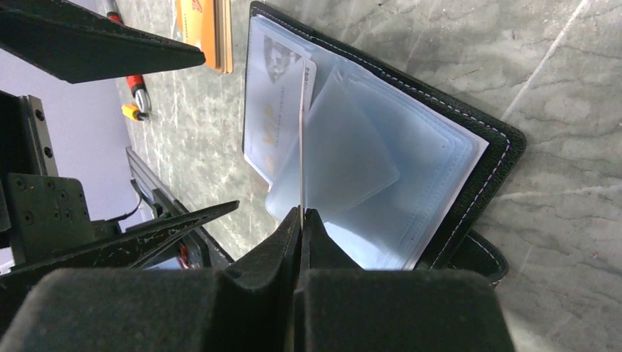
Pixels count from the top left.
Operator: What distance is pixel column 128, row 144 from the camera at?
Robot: Approx. 654 millimetres.
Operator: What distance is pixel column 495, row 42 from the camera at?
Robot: Approx. 97 millimetres.
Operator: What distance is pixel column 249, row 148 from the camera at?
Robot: Approx. 218 millimetres.
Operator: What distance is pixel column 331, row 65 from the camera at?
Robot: Approx. 143 millimetres.
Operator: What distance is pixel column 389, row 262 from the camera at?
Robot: Approx. 144 millimetres.
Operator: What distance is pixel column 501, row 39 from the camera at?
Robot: Approx. 95 millimetres.
